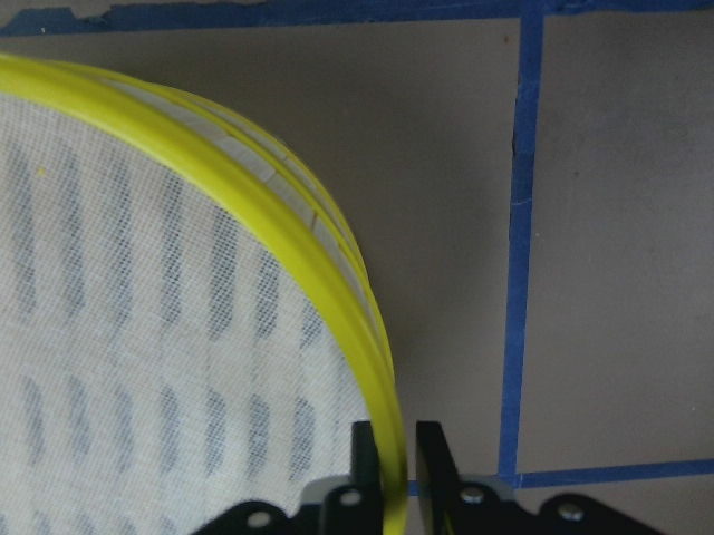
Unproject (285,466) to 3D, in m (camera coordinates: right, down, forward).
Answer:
(-0.028, 0.074, 0.194)

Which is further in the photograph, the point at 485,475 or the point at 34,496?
the point at 485,475

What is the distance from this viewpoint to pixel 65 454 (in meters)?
0.20

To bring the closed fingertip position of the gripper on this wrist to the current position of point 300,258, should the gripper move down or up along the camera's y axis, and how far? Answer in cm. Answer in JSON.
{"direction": "up", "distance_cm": 6.0}

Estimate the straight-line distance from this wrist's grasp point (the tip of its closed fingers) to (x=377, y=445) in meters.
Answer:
0.03

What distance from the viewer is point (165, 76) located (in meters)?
0.21

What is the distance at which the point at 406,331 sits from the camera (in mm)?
253

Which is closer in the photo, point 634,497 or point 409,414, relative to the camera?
point 409,414

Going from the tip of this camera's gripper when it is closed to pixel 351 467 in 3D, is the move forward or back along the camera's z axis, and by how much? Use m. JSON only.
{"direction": "back", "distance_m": 0.028}

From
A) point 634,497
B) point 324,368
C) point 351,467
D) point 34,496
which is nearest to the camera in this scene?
point 351,467

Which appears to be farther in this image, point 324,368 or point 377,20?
point 377,20

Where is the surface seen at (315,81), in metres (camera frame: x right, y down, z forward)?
(-0.019, -0.078, 0.219)

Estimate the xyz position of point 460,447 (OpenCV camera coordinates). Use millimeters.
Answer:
(53, 95, 273)

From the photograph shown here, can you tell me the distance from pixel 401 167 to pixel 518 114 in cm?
5.6

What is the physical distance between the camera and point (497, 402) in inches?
10.51

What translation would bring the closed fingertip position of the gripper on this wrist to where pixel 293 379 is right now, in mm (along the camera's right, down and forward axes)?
(-35, -17, 26)

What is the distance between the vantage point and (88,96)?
0.11 meters

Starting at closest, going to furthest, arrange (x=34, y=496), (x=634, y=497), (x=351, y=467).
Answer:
1. (x=351, y=467)
2. (x=34, y=496)
3. (x=634, y=497)

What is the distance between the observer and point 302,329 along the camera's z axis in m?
0.18

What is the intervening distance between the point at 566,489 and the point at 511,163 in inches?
7.19

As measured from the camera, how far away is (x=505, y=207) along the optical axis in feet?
0.78

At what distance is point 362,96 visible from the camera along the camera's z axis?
0.726 ft

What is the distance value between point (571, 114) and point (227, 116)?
14.8cm

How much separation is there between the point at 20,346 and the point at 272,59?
14.8 centimetres

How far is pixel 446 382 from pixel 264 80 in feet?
0.55

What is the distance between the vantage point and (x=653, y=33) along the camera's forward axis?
0.723ft

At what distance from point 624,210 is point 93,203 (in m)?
0.22
